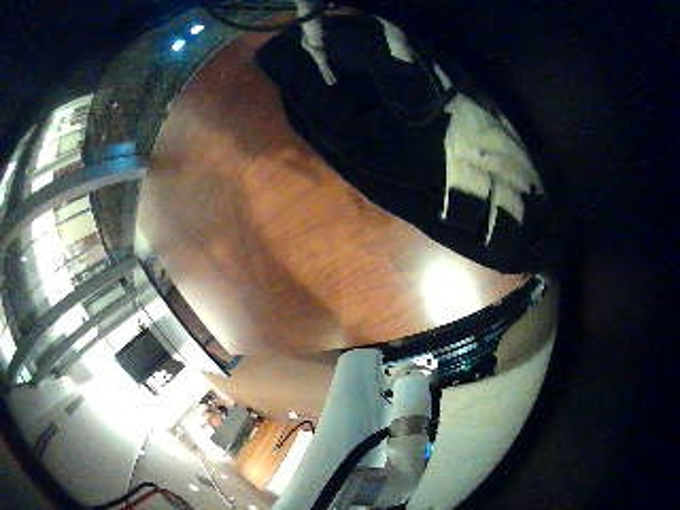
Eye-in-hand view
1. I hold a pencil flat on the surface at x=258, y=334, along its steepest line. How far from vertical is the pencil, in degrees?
90°
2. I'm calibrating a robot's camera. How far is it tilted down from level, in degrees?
70°
